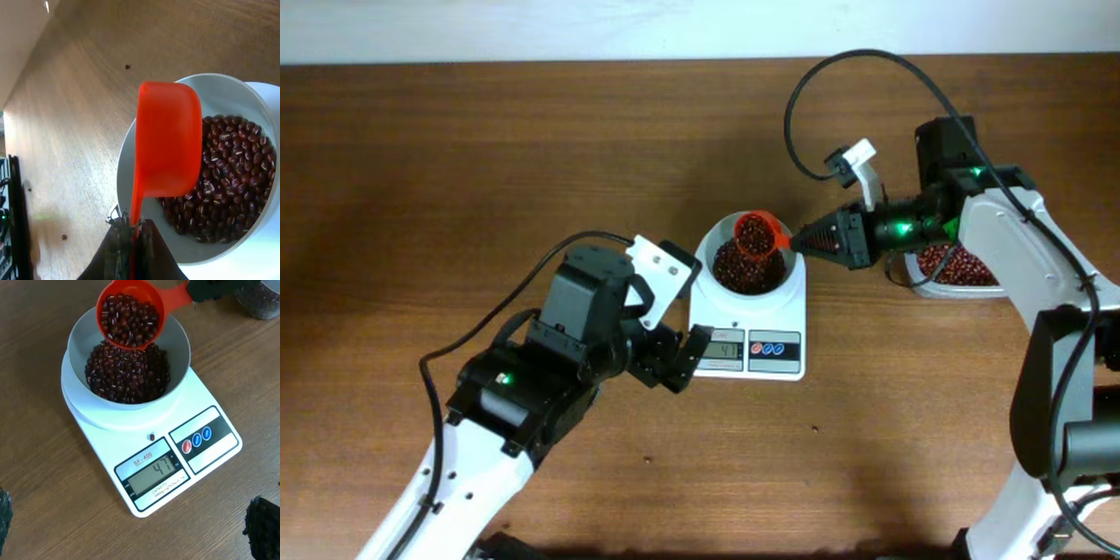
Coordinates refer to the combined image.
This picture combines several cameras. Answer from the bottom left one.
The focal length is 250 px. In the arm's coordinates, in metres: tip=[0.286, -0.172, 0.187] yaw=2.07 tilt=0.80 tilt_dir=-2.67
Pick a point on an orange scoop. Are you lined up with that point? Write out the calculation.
Orange scoop: at (129, 315)
Spot straight below the gripper: (126, 510)
Offset right in the image ≈ -0.001 m
Offset up in the image ≈ 0.160 m
Image right, in the arm's axes = (cos(yaw), sin(yaw)) = (cos(2.07), sin(2.07)) = (-0.479, 0.878)
Image up, in the arm's axes = (-sin(yaw), cos(yaw)) = (-0.878, -0.479)
Move = offset right · image right + offset up · image up = -0.001 · (-0.479, 0.878) + 0.160 · (-0.878, -0.479) = (-0.140, -0.078) m
Goal = tip + move = (0.286, -0.172) + (-0.140, -0.078) = (0.146, -0.250) m
Length of the move = √((-0.140)² + (-0.078)²) = 0.160 m
Lined up (within 0.02 m)? 0.160 ≥ 0.02, so no
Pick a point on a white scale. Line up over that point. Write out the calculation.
White scale: at (211, 448)
Spot straight below the gripper: (126, 510)
Offset right in the image ≈ 0.096 m
Offset up in the image ≈ 0.068 m
Image right, in the arm's axes = (cos(yaw), sin(yaw)) = (cos(2.07), sin(2.07)) = (-0.479, 0.878)
Image up, in the arm's axes = (-sin(yaw), cos(yaw)) = (-0.878, -0.479)
Move = offset right · image right + offset up · image up = 0.096 · (-0.479, 0.878) + 0.068 · (-0.878, -0.479) = (-0.106, 0.052) m
Goal = tip + move = (0.286, -0.172) + (-0.106, 0.052) = (0.180, -0.120) m
Length of the move = √((-0.106)² + 0.052²) = 0.118 m
Already lined up (within 0.02 m)? 0.118 ≥ 0.02, so no
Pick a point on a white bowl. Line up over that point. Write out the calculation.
White bowl: at (176, 350)
Spot straight below the gripper: (126, 510)
Offset right in the image ≈ 0.050 m
Offset up in the image ≈ 0.161 m
Image right, in the arm's axes = (cos(yaw), sin(yaw)) = (cos(2.07), sin(2.07)) = (-0.479, 0.878)
Image up, in the arm's axes = (-sin(yaw), cos(yaw)) = (-0.878, -0.479)
Move = offset right · image right + offset up · image up = 0.050 · (-0.479, 0.878) + 0.161 · (-0.878, -0.479) = (-0.165, -0.033) m
Goal = tip + move = (0.286, -0.172) + (-0.165, -0.033) = (0.121, -0.205) m
Length of the move = √((-0.165)² + (-0.033)²) = 0.168 m
Already lined up (within 0.02 m)? 0.168 ≥ 0.02, so no
